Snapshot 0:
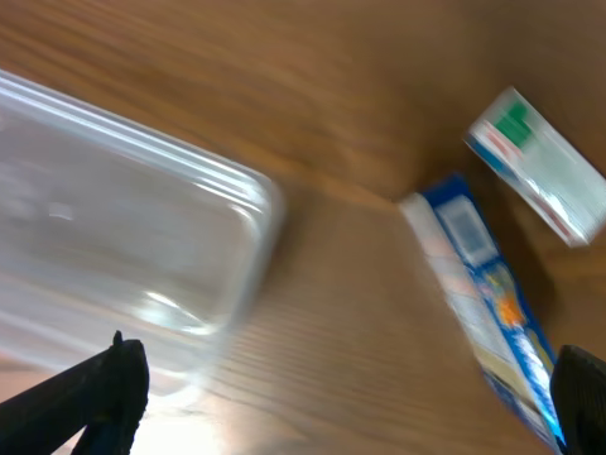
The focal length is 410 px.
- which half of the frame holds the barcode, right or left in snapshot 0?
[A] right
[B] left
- A
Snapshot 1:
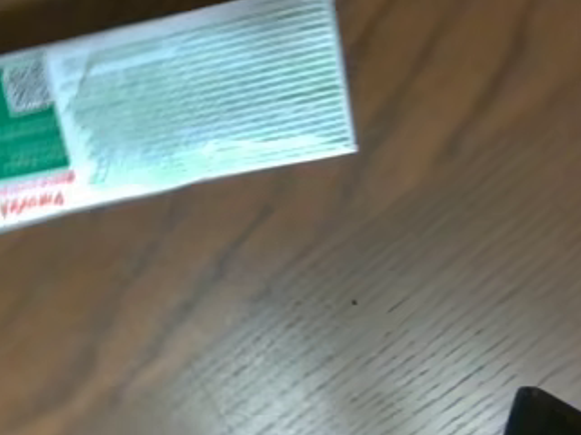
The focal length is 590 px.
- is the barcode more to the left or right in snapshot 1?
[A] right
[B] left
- B
